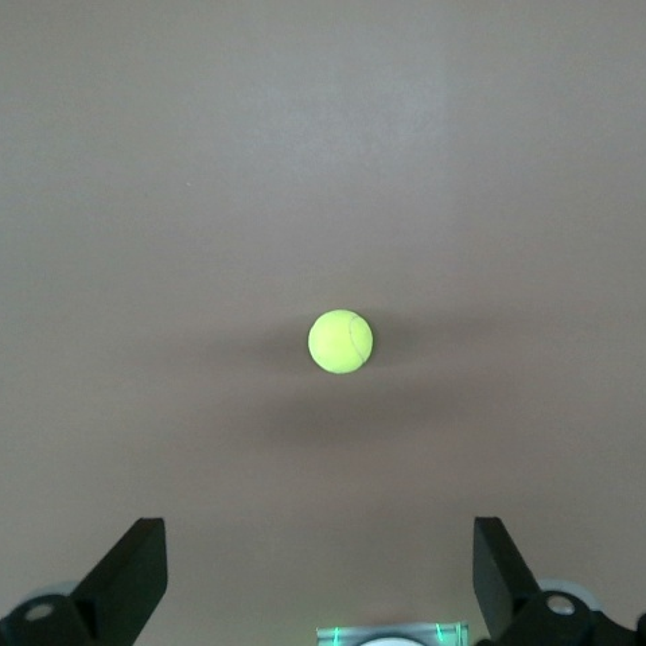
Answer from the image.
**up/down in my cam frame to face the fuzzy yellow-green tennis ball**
up

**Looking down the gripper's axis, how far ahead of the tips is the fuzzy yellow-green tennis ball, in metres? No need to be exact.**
approximately 0.38m

